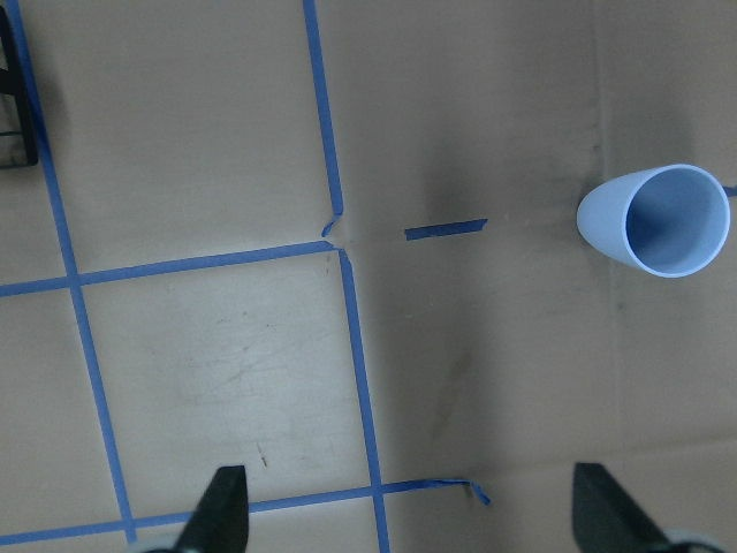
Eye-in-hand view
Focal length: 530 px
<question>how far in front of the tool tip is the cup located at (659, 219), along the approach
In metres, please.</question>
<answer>That'd be 0.293 m.</answer>
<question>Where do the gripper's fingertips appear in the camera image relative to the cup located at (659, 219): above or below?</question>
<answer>In the camera image, the gripper's fingertips are below the cup located at (659, 219).</answer>
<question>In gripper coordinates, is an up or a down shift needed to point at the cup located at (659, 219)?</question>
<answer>In the end effector's frame, the vertical direction toward the cup located at (659, 219) is up.</answer>
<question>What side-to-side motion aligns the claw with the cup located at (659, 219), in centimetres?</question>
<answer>Roughly 22.8 cm right for the cup located at (659, 219).</answer>
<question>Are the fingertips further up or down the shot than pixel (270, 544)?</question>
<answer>The fingertips are further up in the shot.</answer>
